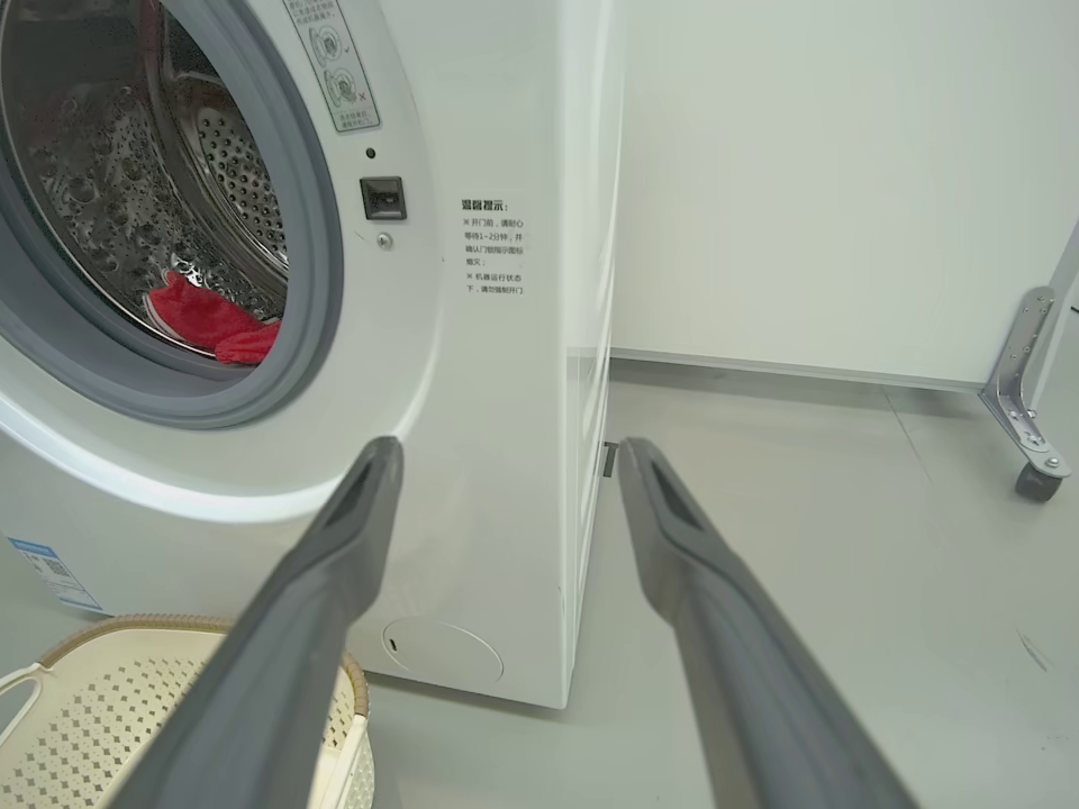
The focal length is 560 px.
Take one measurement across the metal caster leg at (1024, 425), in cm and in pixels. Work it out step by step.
Real size ≈ 23.3 cm
Endpoints: (1015, 318), (1031, 498)
Size in the image = √((1031 - 1015)² + (498 - 318)²) = 181 px
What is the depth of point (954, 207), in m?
0.65
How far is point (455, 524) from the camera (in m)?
0.36
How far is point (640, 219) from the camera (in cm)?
76.7
